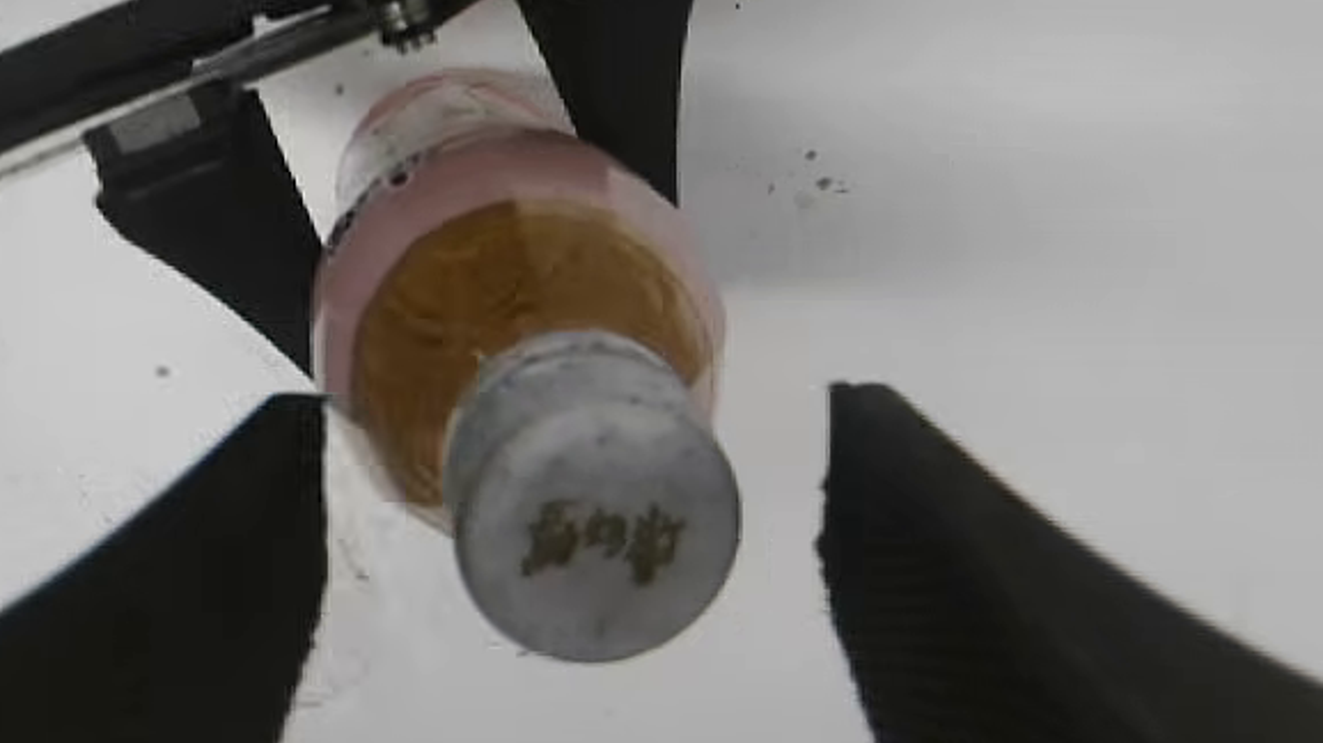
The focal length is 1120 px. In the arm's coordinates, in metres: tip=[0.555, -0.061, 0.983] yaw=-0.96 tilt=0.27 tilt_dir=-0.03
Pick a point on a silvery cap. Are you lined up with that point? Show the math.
Silvery cap: pixel (595, 526)
Where the gripper would land: (584, 475)
Gap right in the picture ~ -0.001 m
Gap up in the picture ~ -0.001 m
Picture right, in the arm's axes = (cos(yaw), sin(yaw)) = (cos(-0.96), sin(-0.96)) = (0.574, -0.819)
Picture up, in the arm's axes = (-sin(yaw), cos(yaw)) = (0.819, 0.574)
Move = gap right * picture right + gap up * picture up = -0.001 * (0.574, -0.819) + (-0.001) * (0.819, 0.574) = (-0.001, 0.000) m
Goal = tip + move = (0.555, -0.061) + (-0.001, 0.000) = (0.554, -0.061) m
Length of the move = sqrt((-0.001)**2 + 0.000**2) = 0.001 m
Lined up (within 0.02 m)? 0.001 < 0.02, so yes
